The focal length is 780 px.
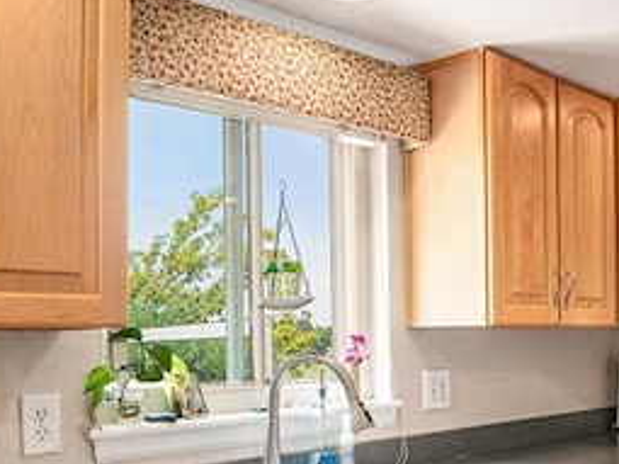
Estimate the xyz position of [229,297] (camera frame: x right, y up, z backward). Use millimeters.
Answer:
(-204, -177, -2068)

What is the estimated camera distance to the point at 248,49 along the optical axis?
1913mm

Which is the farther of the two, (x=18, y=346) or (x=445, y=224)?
(x=445, y=224)

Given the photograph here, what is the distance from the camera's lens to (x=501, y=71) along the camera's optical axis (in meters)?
2.19

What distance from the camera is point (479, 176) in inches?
84.4

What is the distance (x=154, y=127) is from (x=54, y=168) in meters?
0.59

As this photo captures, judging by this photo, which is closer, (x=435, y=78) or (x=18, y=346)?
(x=18, y=346)

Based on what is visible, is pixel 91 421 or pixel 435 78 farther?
pixel 435 78

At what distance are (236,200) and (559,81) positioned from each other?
3.51 ft

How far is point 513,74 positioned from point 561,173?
1.17ft

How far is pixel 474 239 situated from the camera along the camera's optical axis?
7.00 feet

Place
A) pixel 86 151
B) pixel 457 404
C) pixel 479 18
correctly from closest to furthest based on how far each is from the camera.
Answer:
pixel 86 151 → pixel 479 18 → pixel 457 404

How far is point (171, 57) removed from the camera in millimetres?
1769

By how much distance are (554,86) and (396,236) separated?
2.17 ft

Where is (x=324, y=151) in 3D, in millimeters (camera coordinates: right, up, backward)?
(51, 224, -2323)

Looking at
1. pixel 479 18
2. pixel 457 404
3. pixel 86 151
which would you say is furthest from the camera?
pixel 457 404

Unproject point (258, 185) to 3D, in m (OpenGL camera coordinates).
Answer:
(-0.13, 0.11, -2.14)

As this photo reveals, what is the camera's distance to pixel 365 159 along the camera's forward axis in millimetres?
2380

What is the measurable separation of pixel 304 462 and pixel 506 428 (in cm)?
85

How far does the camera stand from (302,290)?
2.07 m

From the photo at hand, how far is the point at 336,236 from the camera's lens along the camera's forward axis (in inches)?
91.0

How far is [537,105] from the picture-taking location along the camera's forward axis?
2.32 metres

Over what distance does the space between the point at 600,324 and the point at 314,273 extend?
973mm
